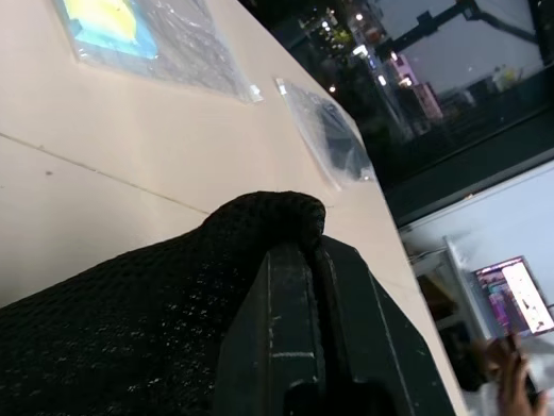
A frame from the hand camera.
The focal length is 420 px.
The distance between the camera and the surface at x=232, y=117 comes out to 15.8 inches.
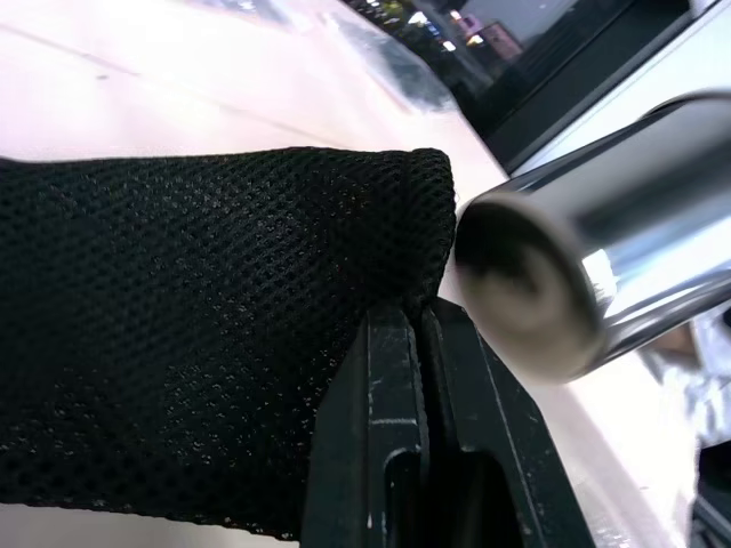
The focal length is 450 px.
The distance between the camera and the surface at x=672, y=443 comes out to 20.2 inches.
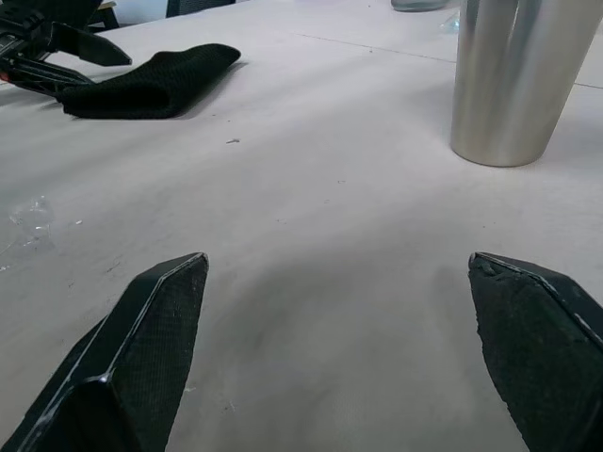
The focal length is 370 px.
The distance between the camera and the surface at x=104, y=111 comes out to 11.2 inches.
